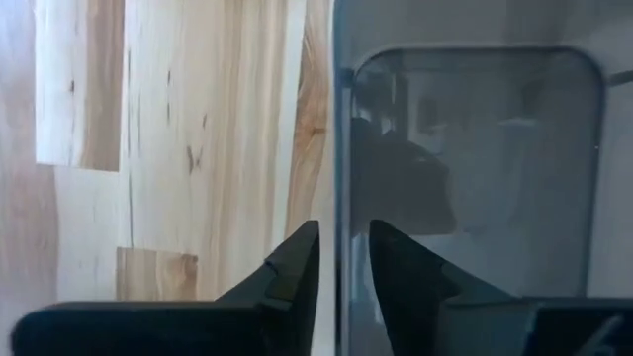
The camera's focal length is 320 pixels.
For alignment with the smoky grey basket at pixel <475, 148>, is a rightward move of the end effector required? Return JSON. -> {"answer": true}
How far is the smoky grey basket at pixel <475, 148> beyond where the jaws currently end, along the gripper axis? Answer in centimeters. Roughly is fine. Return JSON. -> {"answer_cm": 6}
